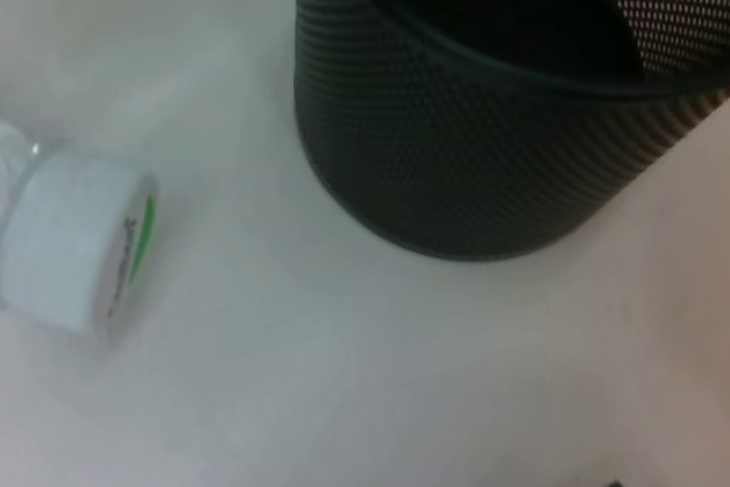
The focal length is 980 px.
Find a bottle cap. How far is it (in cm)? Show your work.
Location: (75, 232)
Edge pixels: (44, 322), (104, 157)
Apparent size = √((104 - 44)² + (322 - 157)²) = 176 px
Real size ≈ 3.2 cm
Distance from the camera = focal length · real size / apparent size = 980 · 3.2 / 176 = 17.8 cm
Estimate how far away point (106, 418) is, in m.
0.204
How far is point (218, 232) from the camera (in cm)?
21.8
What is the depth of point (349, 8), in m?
0.136
